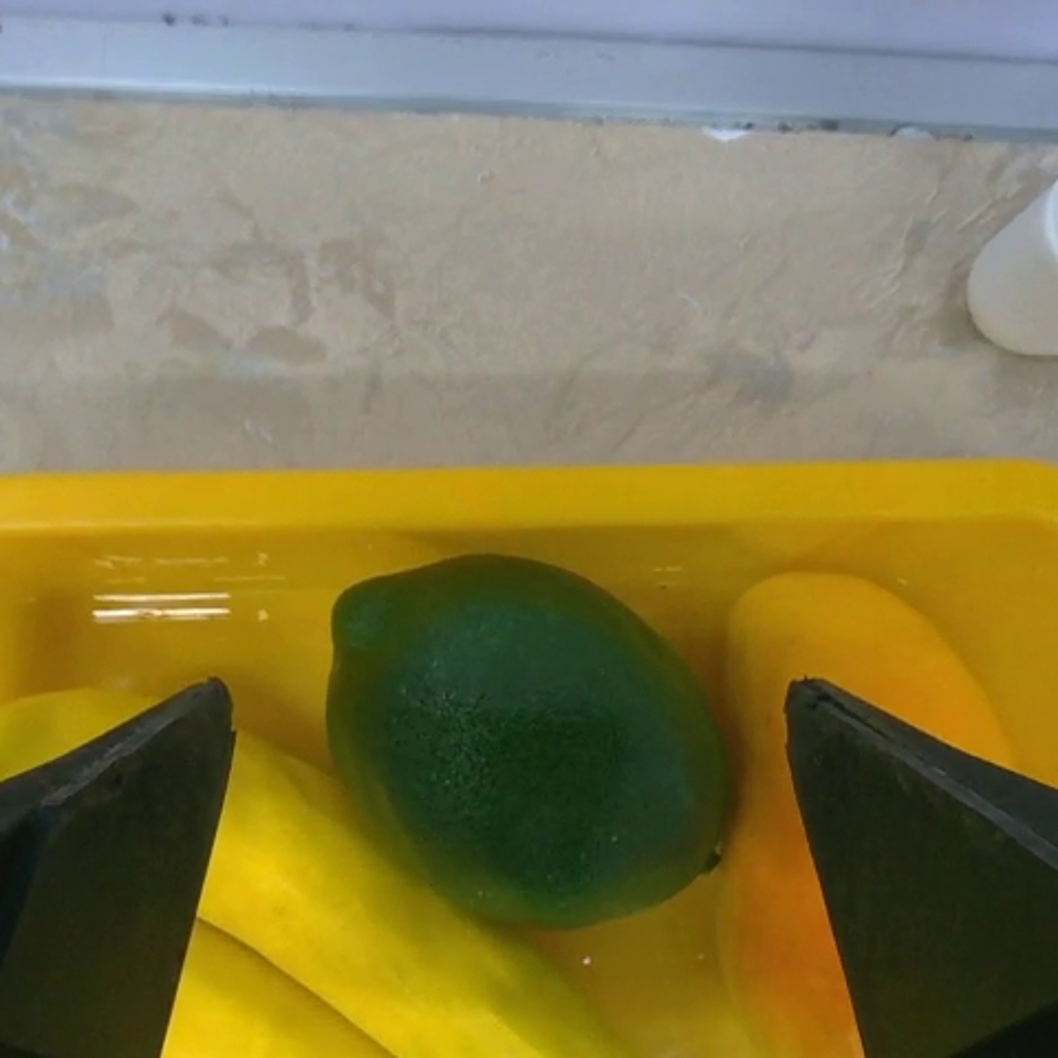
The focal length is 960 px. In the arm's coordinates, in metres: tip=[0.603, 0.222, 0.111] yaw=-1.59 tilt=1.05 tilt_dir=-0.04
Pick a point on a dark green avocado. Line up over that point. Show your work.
Dark green avocado: pixel (527, 739)
Where the gripper would land: (505, 718)
Offset right in the picture ≈ 0.004 m
Offset up in the picture ≈ -0.004 m
Picture right, in the arm's axes = (cos(yaw), sin(yaw)) = (cos(-1.59), sin(-1.59)) = (-0.019, -1.000)
Picture up, in the arm's axes = (-sin(yaw), cos(yaw)) = (1.000, -0.019)
Move = offset right · picture right + offset up · picture up = 0.004 · (-0.019, -1.000) + (-0.004) · (1.000, -0.019) = (-0.004, -0.004) m
Goal = tip + move = (0.603, 0.222) + (-0.004, -0.004) = (0.599, 0.218) m
Length of the move = √((-0.004)² + (-0.004)²) = 0.006 m
Already lined up (within 0.02 m)? 0.006 < 0.02, so yes
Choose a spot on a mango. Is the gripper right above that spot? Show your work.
Mango: pixel (781, 860)
Where the gripper would land: (505, 718)
Offset right in the picture ≈ 0.054 m
Offset up in the picture ≈ -0.026 m
Picture right, in the arm's axes = (cos(yaw), sin(yaw)) = (cos(-1.59), sin(-1.59)) = (-0.019, -1.000)
Picture up, in the arm's axes = (-sin(yaw), cos(yaw)) = (1.000, -0.019)
Move = offset right · picture right + offset up · picture up = 0.054 · (-0.019, -1.000) + (-0.026) · (1.000, -0.019) = (-0.027, -0.054) m
Goal = tip + move = (0.603, 0.222) + (-0.027, -0.054) = (0.576, 0.168) m
Length of the move = √((-0.027)² + (-0.054)²) = 0.060 m
Lined up (within 0.02 m)? 0.060 ≥ 0.02, so no
